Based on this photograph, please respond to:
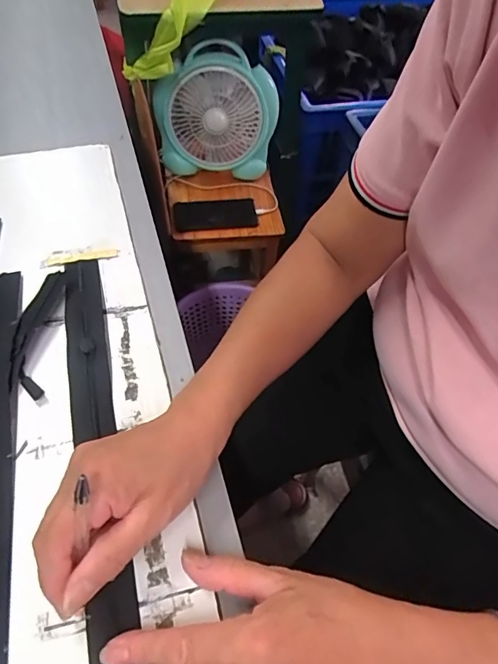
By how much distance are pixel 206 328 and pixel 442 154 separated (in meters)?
0.80

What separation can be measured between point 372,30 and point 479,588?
4.981 feet

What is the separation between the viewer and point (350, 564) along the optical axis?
47.6cm

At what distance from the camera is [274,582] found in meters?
0.27

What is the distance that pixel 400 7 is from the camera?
1.46 meters

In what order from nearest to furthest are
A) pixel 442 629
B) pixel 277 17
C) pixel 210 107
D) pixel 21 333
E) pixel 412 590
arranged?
pixel 442 629
pixel 21 333
pixel 412 590
pixel 277 17
pixel 210 107

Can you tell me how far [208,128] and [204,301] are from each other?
34.9 cm

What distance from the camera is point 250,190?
0.99 m

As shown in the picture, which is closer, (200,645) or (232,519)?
(200,645)

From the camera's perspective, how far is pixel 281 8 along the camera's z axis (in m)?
0.76

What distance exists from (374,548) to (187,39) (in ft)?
2.71

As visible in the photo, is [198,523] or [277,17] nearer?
[198,523]

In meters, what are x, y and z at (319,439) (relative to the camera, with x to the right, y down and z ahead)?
(0.080, 0.123, 0.529)

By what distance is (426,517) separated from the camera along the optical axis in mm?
482

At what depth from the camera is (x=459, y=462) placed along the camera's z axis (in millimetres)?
348

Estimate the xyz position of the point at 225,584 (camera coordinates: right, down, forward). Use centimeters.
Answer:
(-1.4, 15.1, 27.4)

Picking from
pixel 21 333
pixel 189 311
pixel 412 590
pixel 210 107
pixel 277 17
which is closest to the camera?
pixel 21 333

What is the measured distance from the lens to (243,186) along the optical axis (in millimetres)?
986

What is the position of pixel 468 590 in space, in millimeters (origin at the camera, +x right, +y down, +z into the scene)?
(207, 245, 437)

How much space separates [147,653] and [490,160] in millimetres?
328

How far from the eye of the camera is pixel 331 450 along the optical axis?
0.53m

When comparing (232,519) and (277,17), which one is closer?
(232,519)

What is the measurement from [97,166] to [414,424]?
1.473 ft
